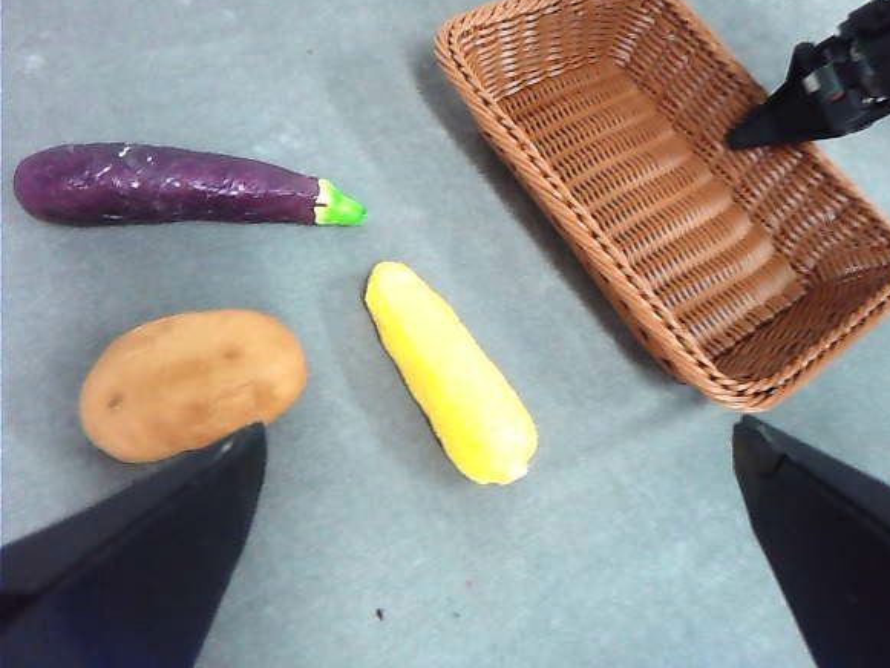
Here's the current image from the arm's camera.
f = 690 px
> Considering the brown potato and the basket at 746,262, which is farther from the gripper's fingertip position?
the basket
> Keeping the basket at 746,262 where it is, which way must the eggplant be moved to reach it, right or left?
right
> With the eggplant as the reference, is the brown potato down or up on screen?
down
